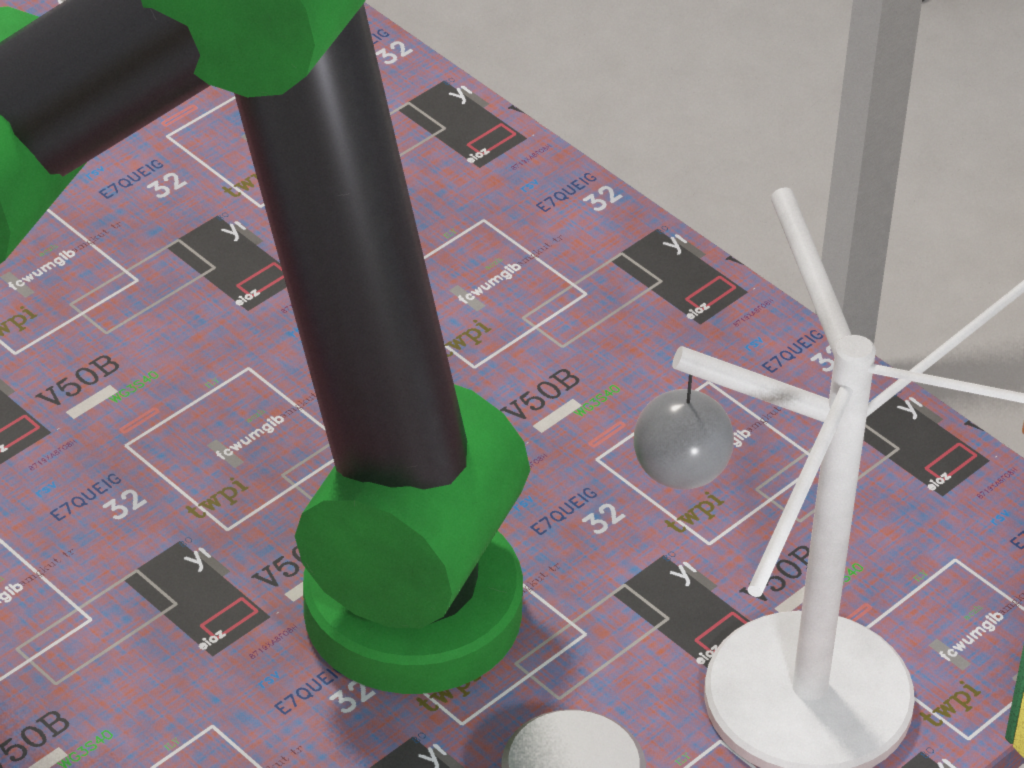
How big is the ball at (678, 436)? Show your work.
Physical size ~ 5.5 cm
Edges: (639, 417), (728, 461)
Apparent size = sqrt((728 - 639)**2 + (461 - 417)**2) = 99 px
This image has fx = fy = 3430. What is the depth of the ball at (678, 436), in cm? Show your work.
Depth = focal length * physical size / apparent size = 3430 * 5.5 / 99 = 190.6 cm
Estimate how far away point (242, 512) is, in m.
2.191
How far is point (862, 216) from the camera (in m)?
3.370
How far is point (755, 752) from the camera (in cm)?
204.7
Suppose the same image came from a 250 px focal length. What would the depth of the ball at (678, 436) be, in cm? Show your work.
Depth = focal length * physical size / apparent size = 250 * 5.5 / 99 = 13.9 cm
